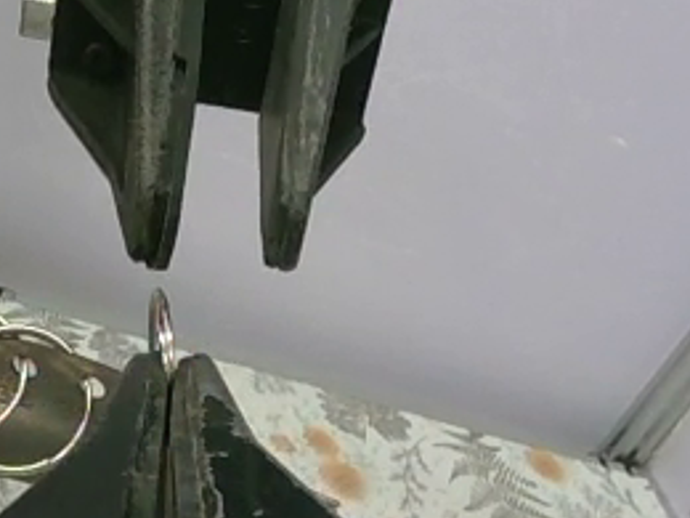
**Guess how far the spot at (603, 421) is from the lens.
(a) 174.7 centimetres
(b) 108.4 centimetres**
b

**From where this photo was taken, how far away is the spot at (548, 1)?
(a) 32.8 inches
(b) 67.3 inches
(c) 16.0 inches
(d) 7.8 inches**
a

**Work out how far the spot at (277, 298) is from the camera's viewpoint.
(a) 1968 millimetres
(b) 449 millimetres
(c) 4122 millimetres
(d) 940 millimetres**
d

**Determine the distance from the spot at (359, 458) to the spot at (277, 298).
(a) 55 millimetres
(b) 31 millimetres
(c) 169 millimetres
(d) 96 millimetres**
c

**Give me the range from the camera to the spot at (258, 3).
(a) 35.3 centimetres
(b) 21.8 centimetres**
b

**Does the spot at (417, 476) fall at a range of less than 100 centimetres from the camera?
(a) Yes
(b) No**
a

